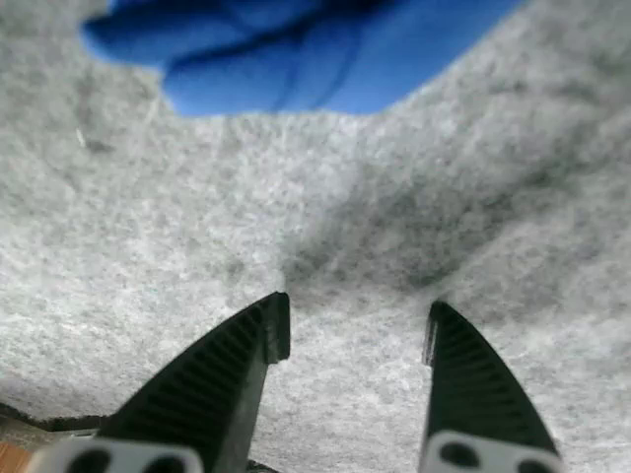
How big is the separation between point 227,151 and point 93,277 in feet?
0.20

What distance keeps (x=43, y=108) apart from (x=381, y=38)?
0.07 m

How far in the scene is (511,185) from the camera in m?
0.08

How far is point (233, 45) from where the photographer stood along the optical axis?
0.233ft

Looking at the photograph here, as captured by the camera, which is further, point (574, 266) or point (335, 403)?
point (335, 403)

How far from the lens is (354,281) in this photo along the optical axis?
0.348 feet

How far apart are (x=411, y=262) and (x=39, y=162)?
3.25 inches

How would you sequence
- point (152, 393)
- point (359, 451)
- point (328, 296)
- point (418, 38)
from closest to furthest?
1. point (418, 38)
2. point (152, 393)
3. point (328, 296)
4. point (359, 451)

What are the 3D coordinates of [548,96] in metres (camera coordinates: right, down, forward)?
(0.035, -0.022, 0.070)

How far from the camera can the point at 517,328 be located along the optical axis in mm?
109

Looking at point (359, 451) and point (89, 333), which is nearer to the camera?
point (89, 333)

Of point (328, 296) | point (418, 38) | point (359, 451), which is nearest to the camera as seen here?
point (418, 38)

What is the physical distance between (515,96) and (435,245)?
3.5cm

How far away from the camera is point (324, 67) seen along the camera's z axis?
7.0 cm

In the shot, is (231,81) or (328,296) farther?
(328,296)

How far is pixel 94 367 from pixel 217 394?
0.09m

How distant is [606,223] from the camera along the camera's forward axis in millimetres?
84

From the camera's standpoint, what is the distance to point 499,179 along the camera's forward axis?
8.1cm

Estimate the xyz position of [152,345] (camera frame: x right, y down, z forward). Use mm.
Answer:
(-54, 34, 140)

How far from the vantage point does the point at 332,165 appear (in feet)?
0.28

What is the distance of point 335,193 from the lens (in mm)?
89

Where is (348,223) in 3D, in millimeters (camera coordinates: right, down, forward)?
(5, -3, 94)

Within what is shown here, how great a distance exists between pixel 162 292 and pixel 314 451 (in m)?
0.10
